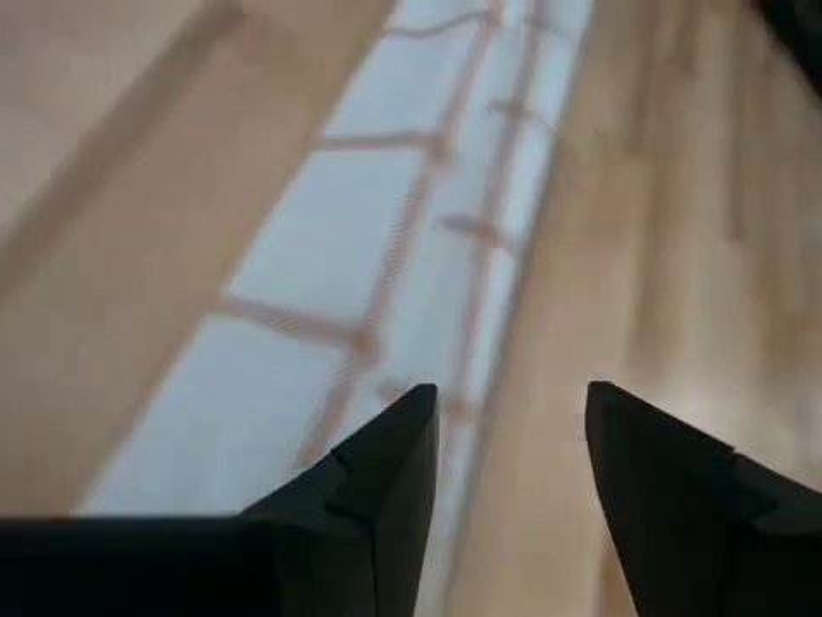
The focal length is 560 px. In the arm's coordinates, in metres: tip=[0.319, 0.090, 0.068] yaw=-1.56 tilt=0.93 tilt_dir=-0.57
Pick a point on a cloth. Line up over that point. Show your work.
Cloth: at (378, 259)
Going straight down, the gripper lands at: (343, 461)
Error right in the image ≈ 0.001 m
Error up in the image ≈ 0.065 m
Image right, in the arm's axes = (cos(yaw), sin(yaw)) = (cos(-1.56), sin(-1.56)) = (0.011, -1.000)
Image up, in the arm's axes = (-sin(yaw), cos(yaw)) = (1.000, 0.011)
Move = error right · image right + error up · image up = 0.001 · (0.011, -1.000) + 0.065 · (1.000, 0.011) = (0.065, 0.000) m
New position = tip + move = (0.319, 0.090) + (0.065, 0.000) = (0.384, 0.090) m
Distance to move = √(0.065² + 0.000²) = 0.065 m
Lined up to begin with (within 0.02 m)? 0.065 ≥ 0.02, so no
